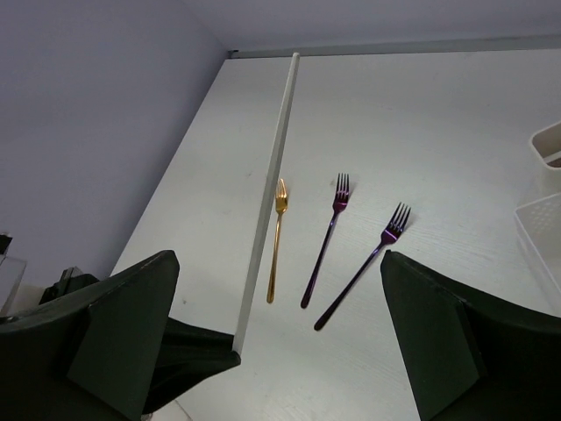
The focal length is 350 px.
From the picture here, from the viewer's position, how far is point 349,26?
2.100ft

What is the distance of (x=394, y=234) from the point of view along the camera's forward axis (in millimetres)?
472

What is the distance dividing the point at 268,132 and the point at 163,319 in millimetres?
605

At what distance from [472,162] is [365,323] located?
25.3cm

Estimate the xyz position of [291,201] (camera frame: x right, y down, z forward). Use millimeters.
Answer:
(24, -14, 601)

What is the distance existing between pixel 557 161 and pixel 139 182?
0.825m

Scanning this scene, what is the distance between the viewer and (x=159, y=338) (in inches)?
5.02

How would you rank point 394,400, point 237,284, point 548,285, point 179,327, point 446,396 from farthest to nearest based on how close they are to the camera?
point 237,284
point 394,400
point 548,285
point 179,327
point 446,396

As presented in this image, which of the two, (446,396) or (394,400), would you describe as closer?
(446,396)

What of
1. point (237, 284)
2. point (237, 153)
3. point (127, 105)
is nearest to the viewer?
point (237, 284)

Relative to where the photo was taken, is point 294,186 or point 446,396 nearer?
point 446,396

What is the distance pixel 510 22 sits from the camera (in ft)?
1.579

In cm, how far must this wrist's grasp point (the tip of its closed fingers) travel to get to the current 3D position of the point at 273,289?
41.8

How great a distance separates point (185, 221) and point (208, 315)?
22.4 centimetres

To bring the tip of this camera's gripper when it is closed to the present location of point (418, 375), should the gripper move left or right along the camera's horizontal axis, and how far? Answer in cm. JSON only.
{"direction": "right", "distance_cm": 4.4}

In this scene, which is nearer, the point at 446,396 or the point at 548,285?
the point at 446,396

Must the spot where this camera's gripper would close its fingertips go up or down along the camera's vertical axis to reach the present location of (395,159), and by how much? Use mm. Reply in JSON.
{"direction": "up", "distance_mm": 96}

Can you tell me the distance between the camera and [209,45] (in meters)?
0.907

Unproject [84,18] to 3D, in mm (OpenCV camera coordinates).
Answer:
(-393, -388, 695)

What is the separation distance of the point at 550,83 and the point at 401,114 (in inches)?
7.28

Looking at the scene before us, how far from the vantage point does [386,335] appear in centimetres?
43.1

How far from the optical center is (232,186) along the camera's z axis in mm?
703

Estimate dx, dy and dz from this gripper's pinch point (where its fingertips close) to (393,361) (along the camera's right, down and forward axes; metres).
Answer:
(0.140, 0.164, 0.266)

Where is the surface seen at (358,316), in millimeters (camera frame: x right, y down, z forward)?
(109, 143, 460)

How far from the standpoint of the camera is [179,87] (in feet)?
2.881

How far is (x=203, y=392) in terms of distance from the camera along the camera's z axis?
1.811ft

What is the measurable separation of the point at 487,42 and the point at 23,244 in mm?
939
